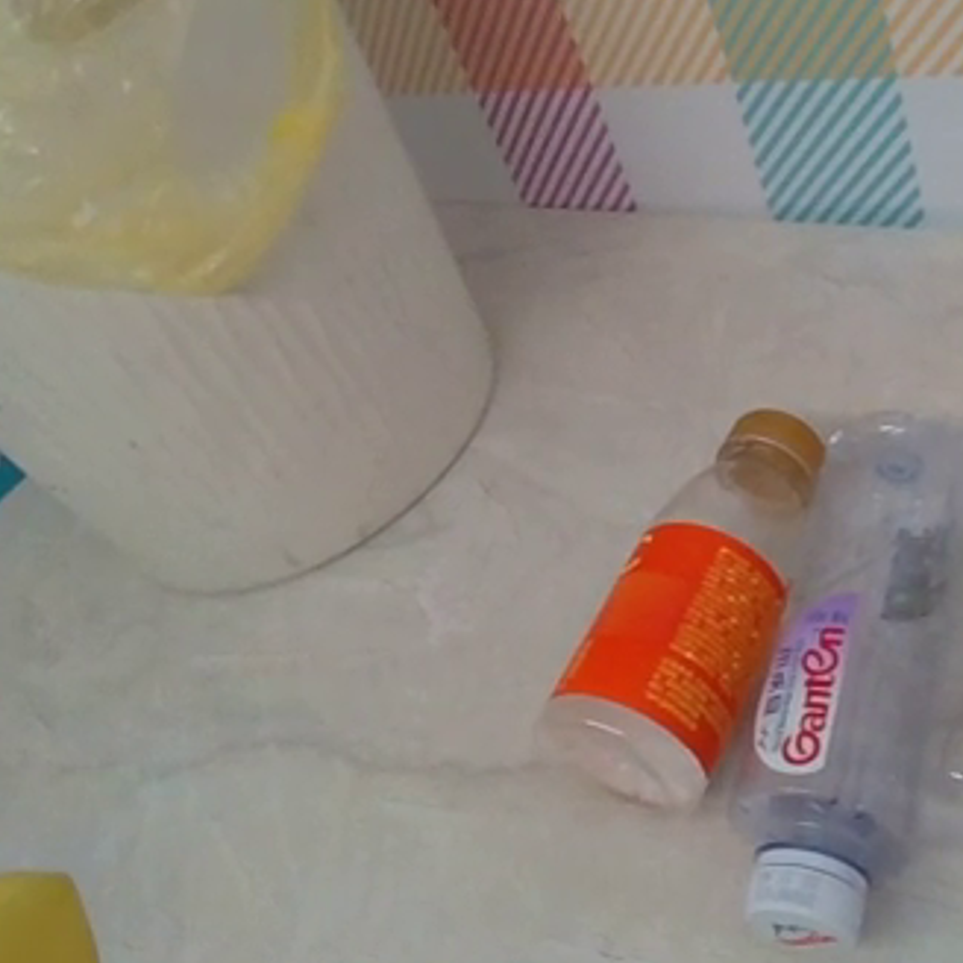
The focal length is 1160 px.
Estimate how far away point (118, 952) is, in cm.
42.5
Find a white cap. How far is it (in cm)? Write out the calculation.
Position in the image: (808, 899)
Edge pixels: (749, 888), (861, 910)
Size in the image = sqrt((861 - 749)**2 + (910 - 888)**2) = 114 px
Actual size ~ 3.1 cm
Distance from the camera = focal length * actual size / size in the image = 1160 * 3.1 / 114 = 31.5 cm
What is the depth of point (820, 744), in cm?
32.6
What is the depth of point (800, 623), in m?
0.36
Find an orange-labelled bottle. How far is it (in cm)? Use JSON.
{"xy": [644, 709], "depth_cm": 35.0}
